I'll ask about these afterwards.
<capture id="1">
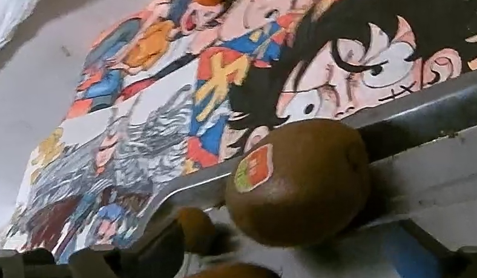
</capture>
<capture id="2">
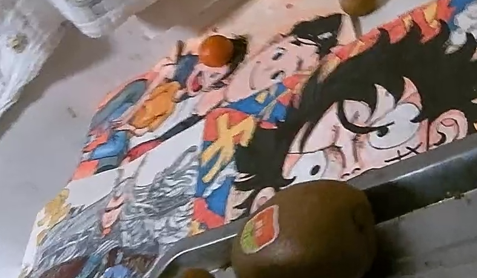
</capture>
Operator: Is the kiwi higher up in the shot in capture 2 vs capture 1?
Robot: no
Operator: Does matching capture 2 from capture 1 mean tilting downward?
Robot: no
